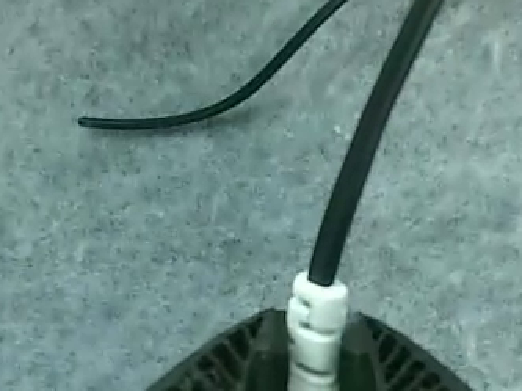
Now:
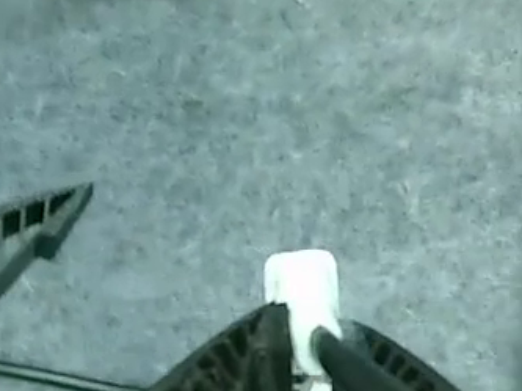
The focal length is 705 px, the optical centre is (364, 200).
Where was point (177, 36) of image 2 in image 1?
[216, 175]
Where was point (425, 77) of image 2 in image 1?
[475, 205]
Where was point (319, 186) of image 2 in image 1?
hidden
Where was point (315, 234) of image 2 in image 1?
hidden
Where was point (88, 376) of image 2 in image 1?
out of view
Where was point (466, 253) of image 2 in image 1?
out of view
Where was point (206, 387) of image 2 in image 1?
on the gripper
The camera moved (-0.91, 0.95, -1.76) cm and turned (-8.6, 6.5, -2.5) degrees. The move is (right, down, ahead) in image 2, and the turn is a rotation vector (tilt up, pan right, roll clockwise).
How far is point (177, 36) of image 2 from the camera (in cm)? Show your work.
In image 1: (216, 175)
Lens distortion: small
With the camera's turn undone = (216, 175) rotated by (8.6, -6.5, 2.5) degrees = (130, 56)
Shift in x = 130 - 177 = -47 px
Pixels from centre = 130 - 364 = -234 px
Depth = (focal length · move right - pixels from centre · move ahead) / shift = (705 · (-0.91) - (-234) · (-1.76)) / (-47) = (-641.55 - 411.84) / (-47) = -1053.39 / (-47) = 22.4 cm
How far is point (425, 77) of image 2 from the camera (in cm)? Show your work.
In image 1: (475, 205)
Lens distortion: small
With the camera's turn undone = (475, 205) rotated by (8.6, -6.5, 2.5) degrees = (397, 102)
Shift in x = 397 - 425 = -28 px
Pixels from centre = 397 - 364 = 33 px
Depth = (focal length · move right - pixels from centre · move ahead) / shift = (705 · (-0.91) - 33 · (-1.76)) / (-28) = (-641.55 - (-58.08)) / (-28) = -583.47 / (-28) = 20.8 cm
